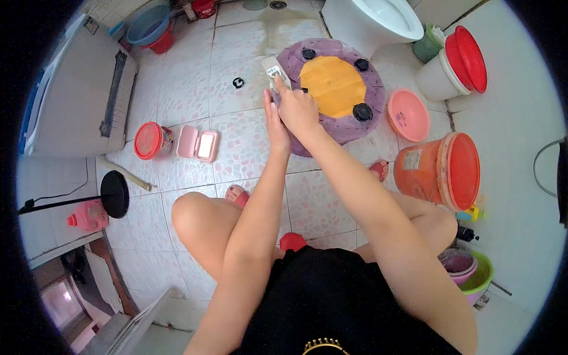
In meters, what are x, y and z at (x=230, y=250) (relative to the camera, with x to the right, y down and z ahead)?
(-0.107, 0.115, 0.281)

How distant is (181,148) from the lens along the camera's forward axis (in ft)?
2.176

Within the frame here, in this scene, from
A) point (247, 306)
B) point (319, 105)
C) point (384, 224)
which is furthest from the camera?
point (319, 105)

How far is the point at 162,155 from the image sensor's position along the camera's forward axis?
64.6 centimetres

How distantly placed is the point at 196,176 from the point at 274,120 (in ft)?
1.651

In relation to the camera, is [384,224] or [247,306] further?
[384,224]

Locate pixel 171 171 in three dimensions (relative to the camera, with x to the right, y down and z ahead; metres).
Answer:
(-0.535, -0.048, 0.669)

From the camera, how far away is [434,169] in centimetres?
50.2

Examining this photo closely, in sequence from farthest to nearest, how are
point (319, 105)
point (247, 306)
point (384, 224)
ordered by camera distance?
point (319, 105), point (384, 224), point (247, 306)

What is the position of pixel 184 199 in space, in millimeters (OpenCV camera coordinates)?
(-202, 31, 295)

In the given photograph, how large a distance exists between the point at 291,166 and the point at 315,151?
15.38 inches

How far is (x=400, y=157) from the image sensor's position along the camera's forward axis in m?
0.773

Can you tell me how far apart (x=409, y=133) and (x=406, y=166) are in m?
0.227

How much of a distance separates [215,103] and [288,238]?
0.655m

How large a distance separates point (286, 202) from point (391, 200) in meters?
0.517

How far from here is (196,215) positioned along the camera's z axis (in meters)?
0.298

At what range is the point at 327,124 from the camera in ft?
1.365

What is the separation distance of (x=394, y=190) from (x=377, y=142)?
253 millimetres

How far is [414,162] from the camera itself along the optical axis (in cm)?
63.7

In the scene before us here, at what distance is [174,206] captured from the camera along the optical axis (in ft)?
0.925

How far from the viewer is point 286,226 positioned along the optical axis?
0.753 m

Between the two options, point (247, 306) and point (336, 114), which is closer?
point (247, 306)
